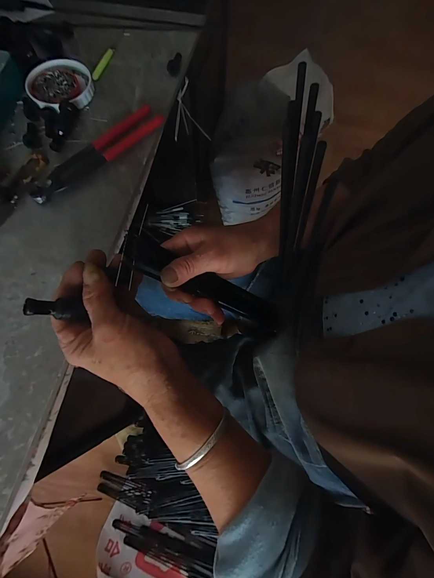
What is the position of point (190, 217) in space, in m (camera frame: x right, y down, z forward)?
(-0.118, -0.312, 1.184)

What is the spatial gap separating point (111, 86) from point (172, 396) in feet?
1.485

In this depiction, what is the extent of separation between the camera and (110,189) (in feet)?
1.134

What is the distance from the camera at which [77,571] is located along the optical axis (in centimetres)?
86.0

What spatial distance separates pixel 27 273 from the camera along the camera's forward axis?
1.035ft

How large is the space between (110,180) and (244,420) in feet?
1.296

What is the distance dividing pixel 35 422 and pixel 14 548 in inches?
7.08

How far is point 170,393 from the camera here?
210mm

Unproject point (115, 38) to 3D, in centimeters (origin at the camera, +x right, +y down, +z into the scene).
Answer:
(-16.8, -41.3, 44.5)

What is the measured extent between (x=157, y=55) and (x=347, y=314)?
0.485 metres

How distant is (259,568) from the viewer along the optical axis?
17.9 centimetres

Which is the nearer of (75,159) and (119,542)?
(75,159)

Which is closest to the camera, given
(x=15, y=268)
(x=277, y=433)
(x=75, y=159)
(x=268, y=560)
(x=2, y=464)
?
(x=268, y=560)

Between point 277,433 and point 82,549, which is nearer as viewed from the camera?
point 277,433

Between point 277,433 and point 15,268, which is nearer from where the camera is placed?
point 15,268

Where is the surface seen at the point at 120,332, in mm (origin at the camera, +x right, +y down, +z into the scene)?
(-74, 34, 208)

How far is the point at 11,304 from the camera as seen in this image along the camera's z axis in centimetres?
30.3

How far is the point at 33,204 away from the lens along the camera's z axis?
0.340m

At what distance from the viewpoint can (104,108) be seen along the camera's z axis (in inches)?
15.38

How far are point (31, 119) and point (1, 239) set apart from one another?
187mm

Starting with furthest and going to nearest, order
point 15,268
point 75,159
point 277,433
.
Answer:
point 277,433, point 75,159, point 15,268

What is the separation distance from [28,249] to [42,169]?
4.47 inches

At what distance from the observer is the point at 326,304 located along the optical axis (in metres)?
0.280
